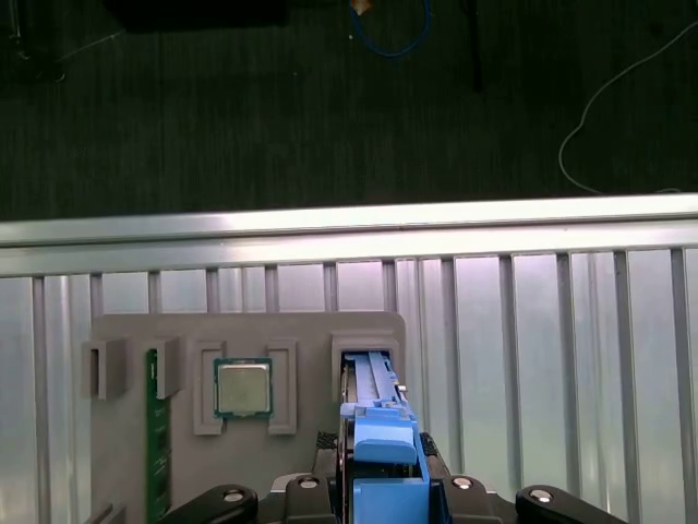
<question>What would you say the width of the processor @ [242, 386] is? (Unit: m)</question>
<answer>Approx. 0.036 m.</answer>
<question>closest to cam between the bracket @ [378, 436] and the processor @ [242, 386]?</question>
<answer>The bracket.</answer>
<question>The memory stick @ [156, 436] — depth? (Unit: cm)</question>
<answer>Approx. 26.3 cm.</answer>
